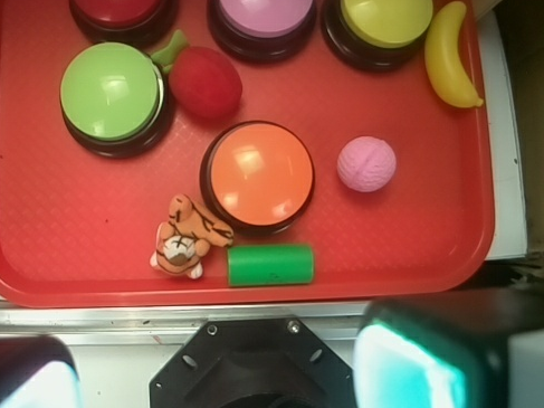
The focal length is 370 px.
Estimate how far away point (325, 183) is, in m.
0.291
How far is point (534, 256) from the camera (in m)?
0.295
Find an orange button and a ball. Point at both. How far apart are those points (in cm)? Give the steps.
Orange button: pixel (258, 173), depth ≈ 25.8 cm
Ball: pixel (366, 164), depth ≈ 25.4 cm
Gap in the image plane ≈ 7.6 cm
Depth gap = 25.8 − 25.4 = 0.4 cm
Total distance = √(gap in the image plane² + depth gap²) = √(7.6² + 0.4²) = 7.6 cm
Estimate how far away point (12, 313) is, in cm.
28.2
